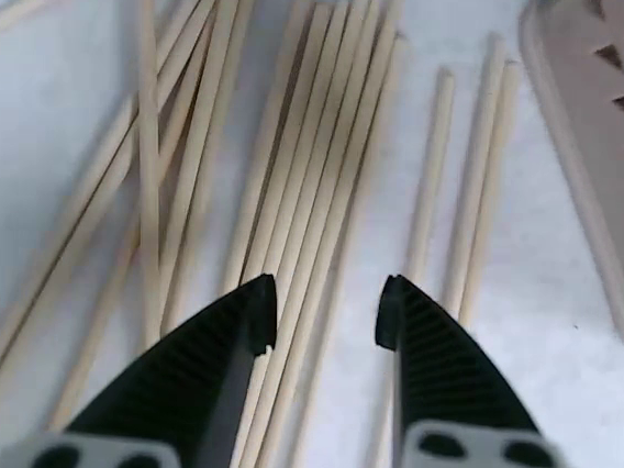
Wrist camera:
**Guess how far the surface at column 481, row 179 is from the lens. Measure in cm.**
About 19.4 cm from the camera.

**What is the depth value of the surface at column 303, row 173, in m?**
Maybe 0.180 m.

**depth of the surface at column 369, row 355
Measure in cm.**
19.2 cm from the camera.

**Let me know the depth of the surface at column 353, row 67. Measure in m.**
It's about 0.182 m away.

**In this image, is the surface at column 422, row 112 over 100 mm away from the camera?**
yes

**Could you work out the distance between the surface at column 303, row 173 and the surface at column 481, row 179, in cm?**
It's about 7.0 cm.

